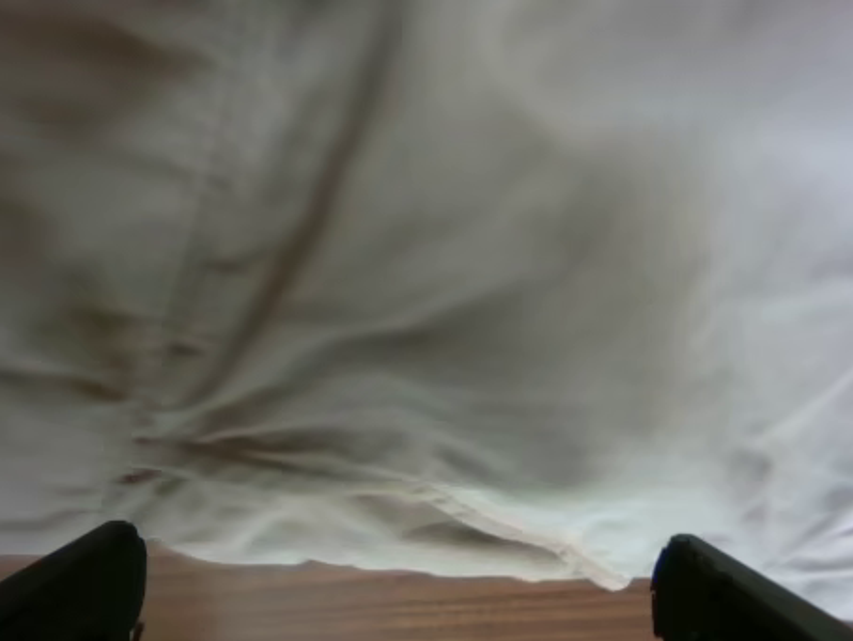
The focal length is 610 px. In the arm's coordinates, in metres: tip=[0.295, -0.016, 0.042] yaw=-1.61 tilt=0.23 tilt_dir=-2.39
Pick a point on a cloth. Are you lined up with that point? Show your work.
Cloth: at (470, 288)
Where the gripper would land: (363, 354)
Error right in the picture ≈ 0.024 m
Error up in the picture ≈ 0.015 m
Picture right, in the arm's axes = (cos(yaw), sin(yaw)) = (cos(-1.61), sin(-1.61)) = (-0.039, -0.999)
Picture up, in the arm's axes = (-sin(yaw), cos(yaw)) = (0.999, -0.039)
Move = error right × picture right + error up × picture up = 0.024 × (-0.039, -0.999) + 0.015 × (0.999, -0.039) = (0.014, -0.025) m
Target = tip + move = (0.295, -0.016) + (0.014, -0.025) = (0.309, -0.041) m
Length of the move = √(0.014² + (-0.025)²) = 0.029 m
Lined up (within 0.02 m)? 0.029 ≥ 0.02, so no
